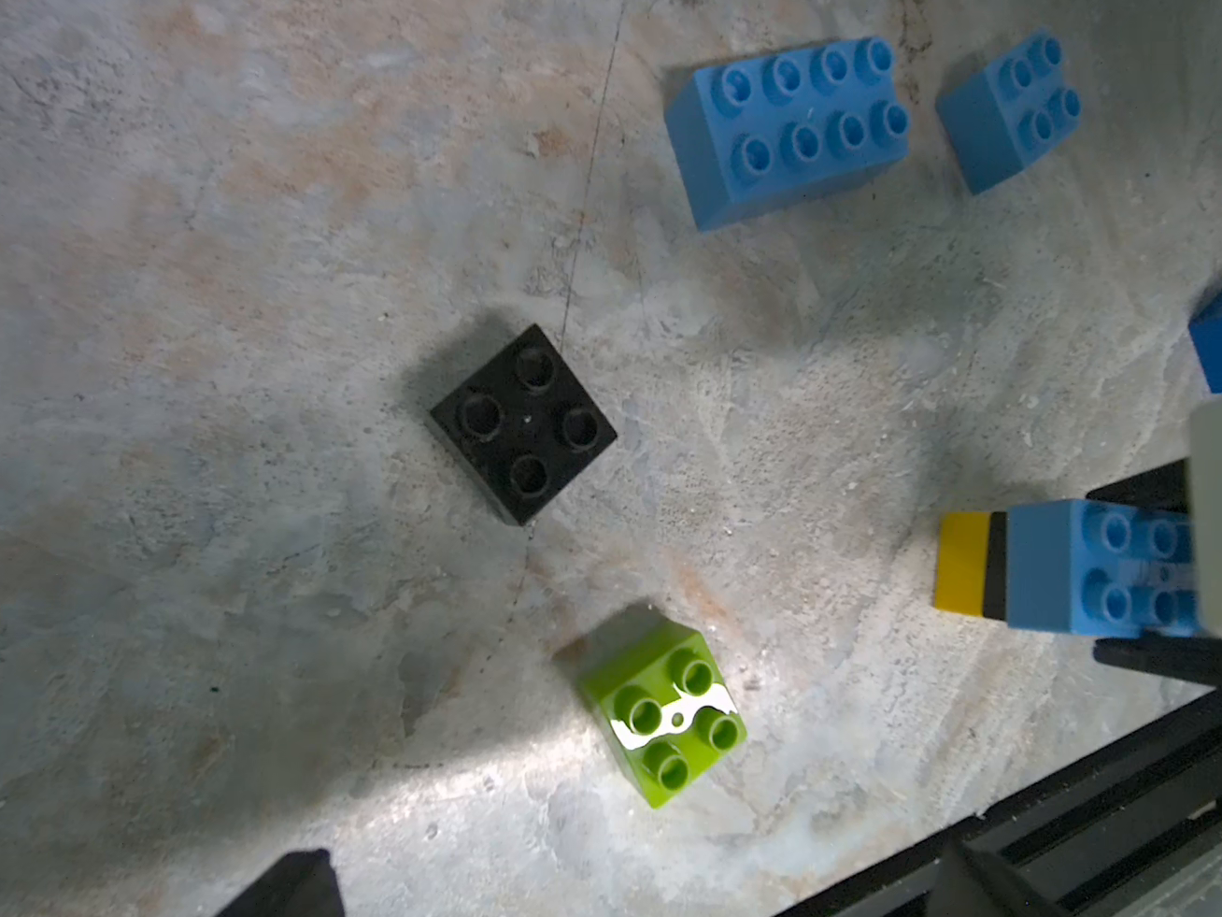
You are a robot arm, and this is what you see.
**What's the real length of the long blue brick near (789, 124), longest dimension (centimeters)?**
6.6

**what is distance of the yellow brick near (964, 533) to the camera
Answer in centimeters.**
20.2

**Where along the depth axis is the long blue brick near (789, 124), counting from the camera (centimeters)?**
16.8

